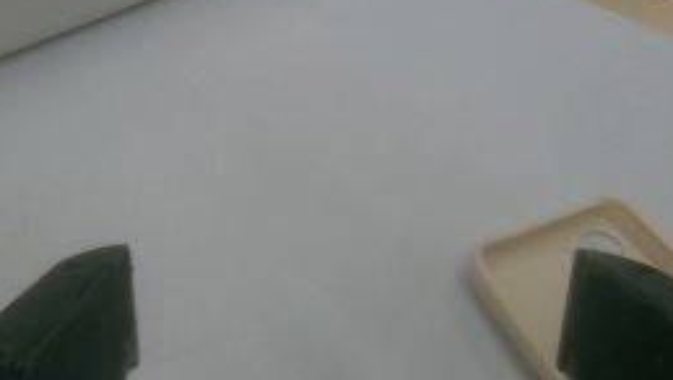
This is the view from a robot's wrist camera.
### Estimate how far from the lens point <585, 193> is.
Somewhere near 0.257 m.

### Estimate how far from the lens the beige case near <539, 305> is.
Somewhere near 0.216 m.

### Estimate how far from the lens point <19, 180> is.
Somewhere near 0.247 m.

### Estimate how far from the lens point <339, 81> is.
Somewhere near 0.303 m.

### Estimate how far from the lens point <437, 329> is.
Somewhere near 0.208 m.

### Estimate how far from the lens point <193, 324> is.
Somewhere near 0.204 m.

